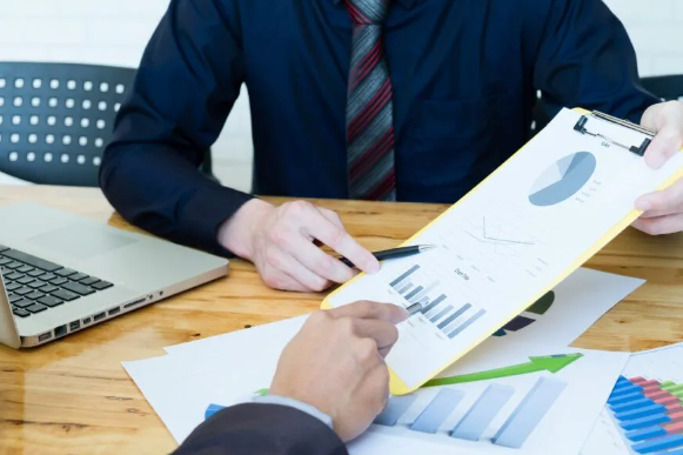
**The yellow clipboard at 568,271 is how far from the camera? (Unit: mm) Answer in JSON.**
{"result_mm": 963}

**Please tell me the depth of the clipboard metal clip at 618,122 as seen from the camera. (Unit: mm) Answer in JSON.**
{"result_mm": 1046}

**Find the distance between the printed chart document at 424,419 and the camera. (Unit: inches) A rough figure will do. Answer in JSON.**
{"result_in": 36}

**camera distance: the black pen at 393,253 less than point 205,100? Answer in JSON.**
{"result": true}

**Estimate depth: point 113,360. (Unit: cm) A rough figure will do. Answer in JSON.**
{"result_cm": 99}

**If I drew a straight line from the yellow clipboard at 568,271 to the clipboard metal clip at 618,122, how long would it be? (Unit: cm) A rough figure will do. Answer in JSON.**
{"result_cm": 15}

